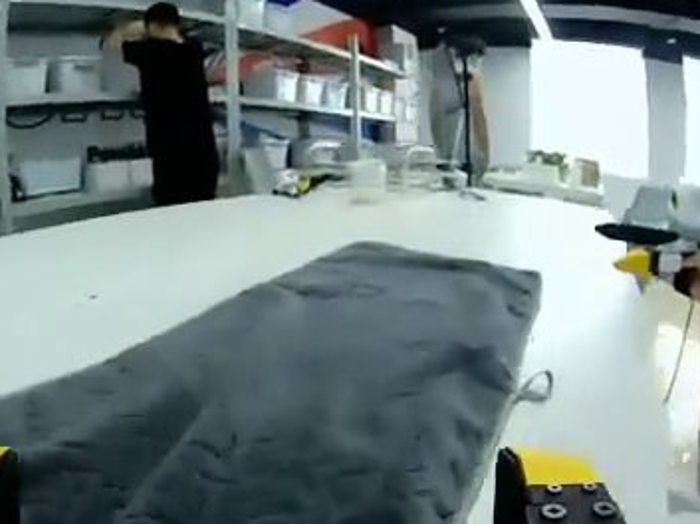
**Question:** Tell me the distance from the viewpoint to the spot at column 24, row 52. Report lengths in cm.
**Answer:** around 176.5 centimetres

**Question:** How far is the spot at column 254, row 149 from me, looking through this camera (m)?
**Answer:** around 2.713 metres

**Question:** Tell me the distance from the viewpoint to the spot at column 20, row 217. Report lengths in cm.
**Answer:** around 192.8 centimetres

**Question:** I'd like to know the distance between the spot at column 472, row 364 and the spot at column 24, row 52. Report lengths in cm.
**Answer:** around 284.7 centimetres

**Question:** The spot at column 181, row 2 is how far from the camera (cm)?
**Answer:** around 267.9 centimetres

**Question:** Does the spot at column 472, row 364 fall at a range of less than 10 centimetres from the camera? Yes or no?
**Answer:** no

